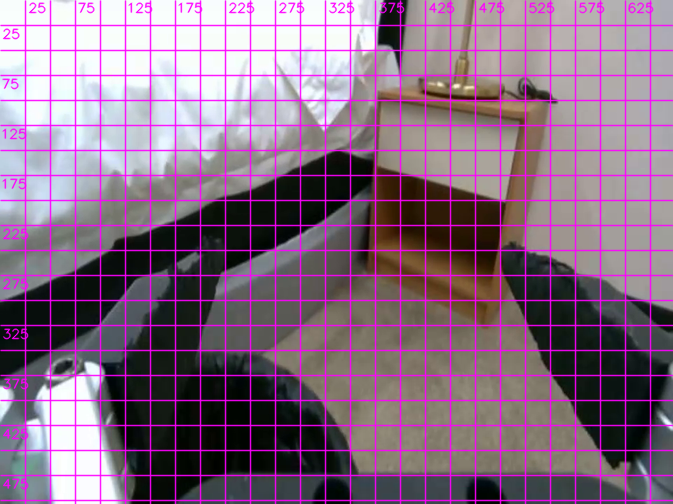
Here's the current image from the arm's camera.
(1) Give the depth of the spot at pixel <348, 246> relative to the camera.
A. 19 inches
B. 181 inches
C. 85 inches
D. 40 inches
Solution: D
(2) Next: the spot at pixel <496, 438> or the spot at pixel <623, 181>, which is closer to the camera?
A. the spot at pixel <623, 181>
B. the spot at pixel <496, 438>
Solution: B
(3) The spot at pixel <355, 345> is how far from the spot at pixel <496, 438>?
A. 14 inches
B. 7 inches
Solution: A
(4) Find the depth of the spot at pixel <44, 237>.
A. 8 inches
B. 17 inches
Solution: B
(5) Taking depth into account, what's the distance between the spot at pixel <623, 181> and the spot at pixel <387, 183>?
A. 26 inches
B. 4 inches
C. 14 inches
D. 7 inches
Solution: A
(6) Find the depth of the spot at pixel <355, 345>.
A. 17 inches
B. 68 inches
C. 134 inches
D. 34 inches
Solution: D
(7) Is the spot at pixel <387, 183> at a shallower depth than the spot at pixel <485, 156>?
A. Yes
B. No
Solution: B
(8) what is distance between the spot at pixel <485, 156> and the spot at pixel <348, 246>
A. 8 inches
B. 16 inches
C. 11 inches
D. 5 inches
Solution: B
